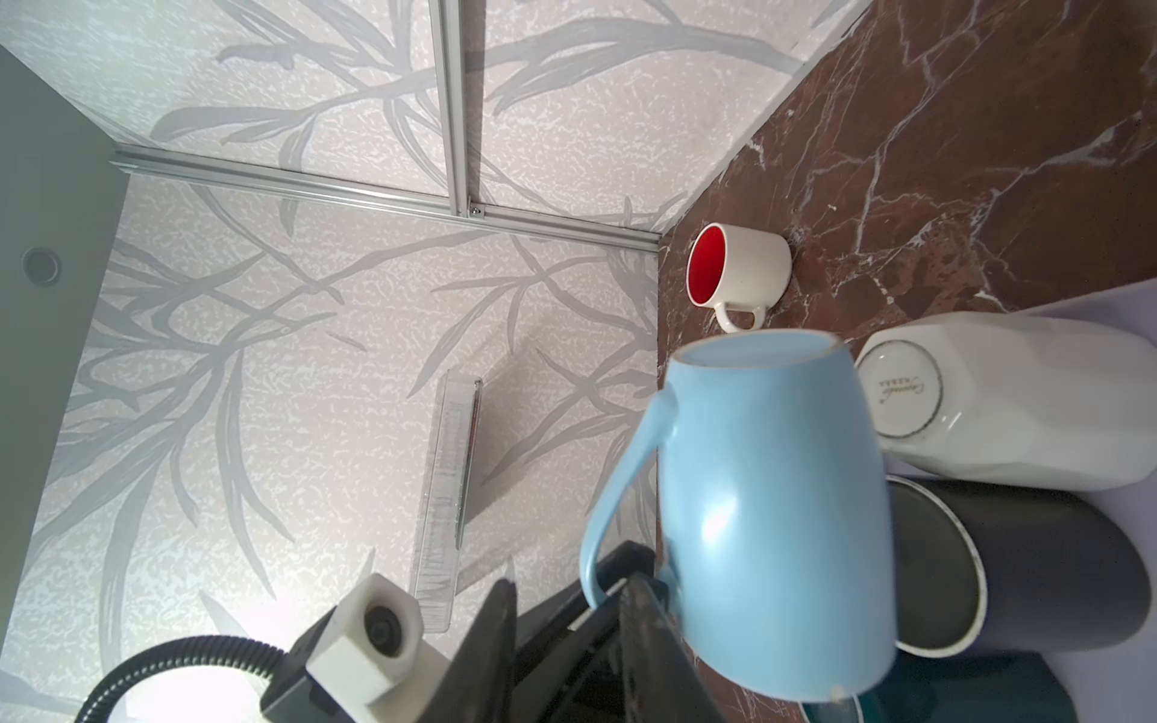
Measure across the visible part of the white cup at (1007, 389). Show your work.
True size ≈ 7.2 cm
Edges: (999, 483), (1015, 314)
Apparent size = √((1015 − 999)² + (483 − 314)²) = 170 px
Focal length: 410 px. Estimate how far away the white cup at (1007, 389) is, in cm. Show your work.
Depth = focal length × true size ÷ apparent size = 410 × 7.2 ÷ 170 = 17.4 cm
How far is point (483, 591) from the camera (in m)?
0.697
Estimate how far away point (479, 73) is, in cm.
51.6
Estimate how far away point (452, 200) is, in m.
0.730
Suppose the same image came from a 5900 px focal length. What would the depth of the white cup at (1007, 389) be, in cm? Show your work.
Depth = focal length × true size ÷ apparent size = 5900 × 7.2 ÷ 170 = 249.9 cm
